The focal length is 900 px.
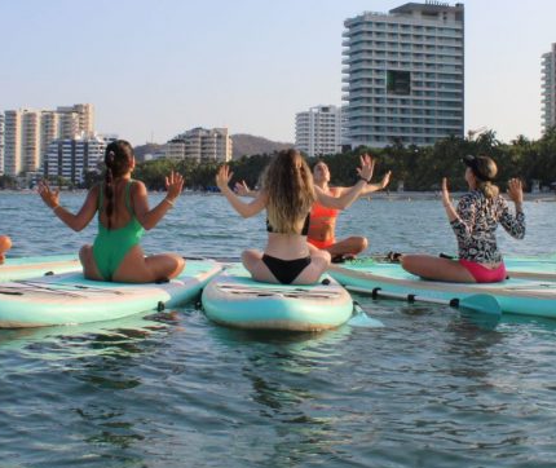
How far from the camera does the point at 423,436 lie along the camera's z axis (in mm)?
5891

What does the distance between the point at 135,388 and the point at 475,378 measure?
287 centimetres

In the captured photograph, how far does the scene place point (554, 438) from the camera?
5.90 metres

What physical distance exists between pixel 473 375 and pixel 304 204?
123 inches

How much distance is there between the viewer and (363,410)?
6.51 metres

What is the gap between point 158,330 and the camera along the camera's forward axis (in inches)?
386

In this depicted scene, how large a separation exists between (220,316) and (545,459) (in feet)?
16.2

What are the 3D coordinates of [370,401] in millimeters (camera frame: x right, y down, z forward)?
(686, 1243, 6778)

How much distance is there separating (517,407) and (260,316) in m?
3.32

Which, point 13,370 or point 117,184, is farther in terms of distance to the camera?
point 117,184

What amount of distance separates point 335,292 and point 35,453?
17.2 feet

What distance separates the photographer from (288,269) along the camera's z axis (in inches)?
424

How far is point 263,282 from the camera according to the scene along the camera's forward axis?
36.1ft

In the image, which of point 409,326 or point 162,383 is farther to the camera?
point 409,326

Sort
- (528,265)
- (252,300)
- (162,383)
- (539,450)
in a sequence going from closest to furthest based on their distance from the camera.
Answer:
(539,450), (162,383), (252,300), (528,265)

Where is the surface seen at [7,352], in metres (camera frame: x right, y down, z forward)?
(-2.50, 1.09, 8.31)

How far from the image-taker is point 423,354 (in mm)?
8781

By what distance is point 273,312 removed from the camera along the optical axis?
931cm

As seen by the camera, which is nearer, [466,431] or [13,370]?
[466,431]

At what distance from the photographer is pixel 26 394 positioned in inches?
266

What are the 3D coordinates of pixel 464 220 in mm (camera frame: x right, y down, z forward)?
(2430, -179, 11758)

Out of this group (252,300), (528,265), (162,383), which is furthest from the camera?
(528,265)

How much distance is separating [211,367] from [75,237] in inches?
1066
